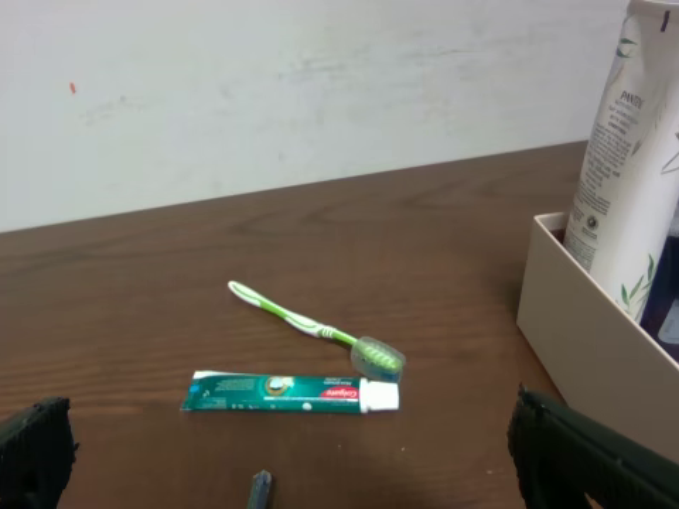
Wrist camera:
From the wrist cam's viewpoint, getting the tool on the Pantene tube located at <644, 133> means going up.
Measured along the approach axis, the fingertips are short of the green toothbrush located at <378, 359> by 6.9 inches.
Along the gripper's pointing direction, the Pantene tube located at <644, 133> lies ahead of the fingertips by 5.6 inches.
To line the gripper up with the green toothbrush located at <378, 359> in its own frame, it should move 2.5 inches right and 4.9 inches down.
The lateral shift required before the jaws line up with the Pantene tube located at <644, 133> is 6.6 inches right.
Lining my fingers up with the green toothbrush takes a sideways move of 2.5 inches right.
